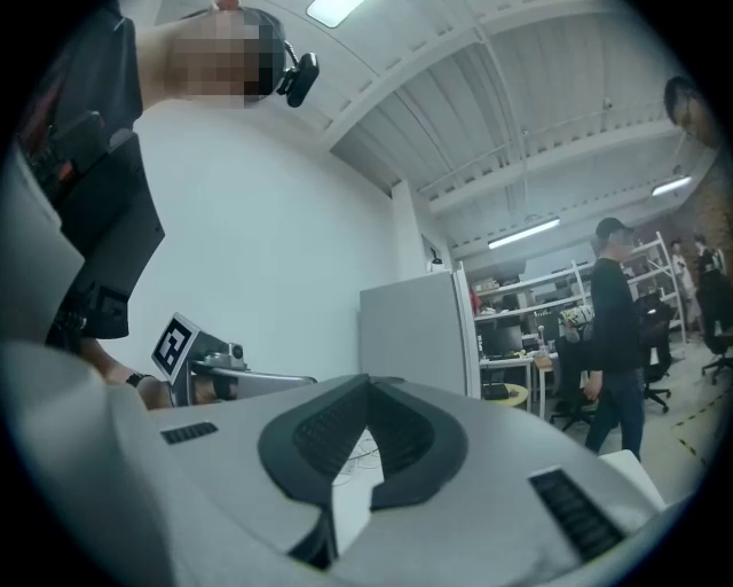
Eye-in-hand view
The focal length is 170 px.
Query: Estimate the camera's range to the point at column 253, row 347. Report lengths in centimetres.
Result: 64.1
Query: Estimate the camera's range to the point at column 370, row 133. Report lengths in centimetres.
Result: 125.8
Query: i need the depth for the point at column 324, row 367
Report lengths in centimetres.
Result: 84.8
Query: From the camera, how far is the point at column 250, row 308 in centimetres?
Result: 66.9
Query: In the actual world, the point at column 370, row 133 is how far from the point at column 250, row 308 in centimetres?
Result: 172.0
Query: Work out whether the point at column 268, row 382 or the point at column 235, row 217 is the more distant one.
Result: point at column 235, row 217
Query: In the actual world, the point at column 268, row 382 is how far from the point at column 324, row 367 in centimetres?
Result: 77.5
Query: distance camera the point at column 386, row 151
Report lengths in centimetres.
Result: 144.5
